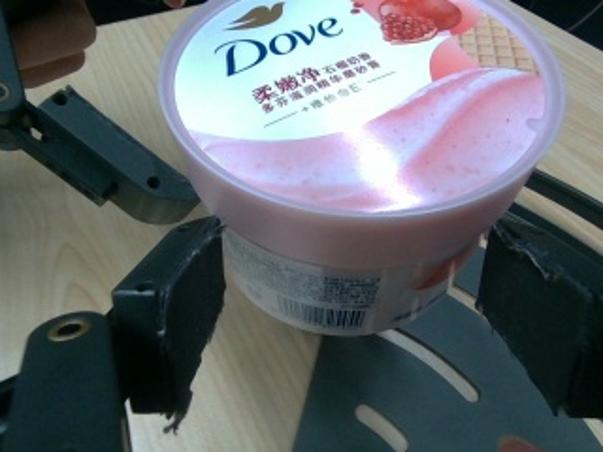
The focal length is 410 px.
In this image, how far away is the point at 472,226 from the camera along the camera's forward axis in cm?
7.5

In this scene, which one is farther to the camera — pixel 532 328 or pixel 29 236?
pixel 29 236

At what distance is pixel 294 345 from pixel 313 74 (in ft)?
0.479

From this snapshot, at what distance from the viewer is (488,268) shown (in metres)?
0.091

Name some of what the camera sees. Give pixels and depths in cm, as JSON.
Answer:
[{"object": "flat black slotted plate", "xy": [441, 396], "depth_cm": 18.3}]

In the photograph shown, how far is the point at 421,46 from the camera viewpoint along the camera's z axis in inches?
3.37

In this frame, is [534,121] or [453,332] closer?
[534,121]

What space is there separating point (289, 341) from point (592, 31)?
1460mm

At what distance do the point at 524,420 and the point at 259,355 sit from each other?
123 millimetres

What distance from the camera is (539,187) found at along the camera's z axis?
220 millimetres

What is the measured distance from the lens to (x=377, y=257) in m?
0.074

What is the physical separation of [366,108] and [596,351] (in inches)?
2.29

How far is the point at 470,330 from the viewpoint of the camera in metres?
0.202

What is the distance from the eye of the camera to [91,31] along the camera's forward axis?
16.3 cm

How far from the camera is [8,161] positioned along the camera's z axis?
0.274 m

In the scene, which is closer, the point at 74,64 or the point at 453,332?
the point at 74,64

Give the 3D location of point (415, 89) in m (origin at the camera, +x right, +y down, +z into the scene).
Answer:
(0.022, -0.027, 0.080)

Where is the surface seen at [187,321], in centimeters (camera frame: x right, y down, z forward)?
(-2.0, 1.7, 7.4)
